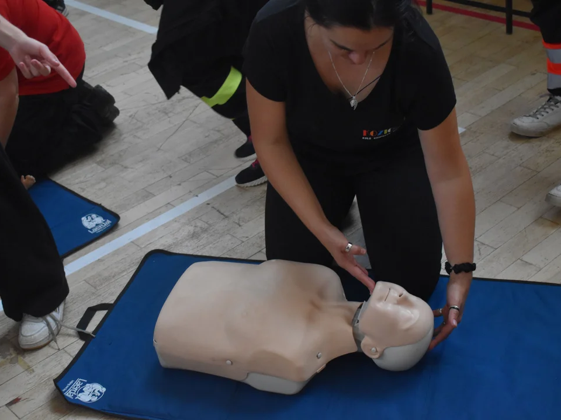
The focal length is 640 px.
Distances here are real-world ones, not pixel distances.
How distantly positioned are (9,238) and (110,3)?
2.99m

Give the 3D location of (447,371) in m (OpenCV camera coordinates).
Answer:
(0.38, 0.36, 1.44)

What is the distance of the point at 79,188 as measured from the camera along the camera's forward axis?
234 cm

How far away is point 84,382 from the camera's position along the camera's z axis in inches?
60.1

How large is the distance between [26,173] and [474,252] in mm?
1638

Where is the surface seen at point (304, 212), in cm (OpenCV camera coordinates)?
(5, 1, 143)

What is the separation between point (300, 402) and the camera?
1412 mm

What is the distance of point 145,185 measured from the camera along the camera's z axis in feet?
7.59

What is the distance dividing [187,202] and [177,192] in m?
0.08

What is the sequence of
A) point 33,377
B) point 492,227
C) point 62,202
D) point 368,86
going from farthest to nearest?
1. point 62,202
2. point 492,227
3. point 33,377
4. point 368,86

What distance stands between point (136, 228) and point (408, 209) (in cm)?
97

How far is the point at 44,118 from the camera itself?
2406mm

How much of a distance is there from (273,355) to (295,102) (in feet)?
1.83

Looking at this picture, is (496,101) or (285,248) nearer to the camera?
(285,248)

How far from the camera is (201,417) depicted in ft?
4.62

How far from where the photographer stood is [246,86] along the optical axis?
140cm

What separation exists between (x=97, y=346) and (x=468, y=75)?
6.29 feet

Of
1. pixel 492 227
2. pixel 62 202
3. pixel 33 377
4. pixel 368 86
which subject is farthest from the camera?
pixel 62 202

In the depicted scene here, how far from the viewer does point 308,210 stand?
1432 millimetres

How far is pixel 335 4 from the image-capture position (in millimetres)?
1054

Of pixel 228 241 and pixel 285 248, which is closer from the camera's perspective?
pixel 285 248

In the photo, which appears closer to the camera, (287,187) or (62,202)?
(287,187)

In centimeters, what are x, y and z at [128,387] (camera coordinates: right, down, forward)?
(-36, 42, 150)
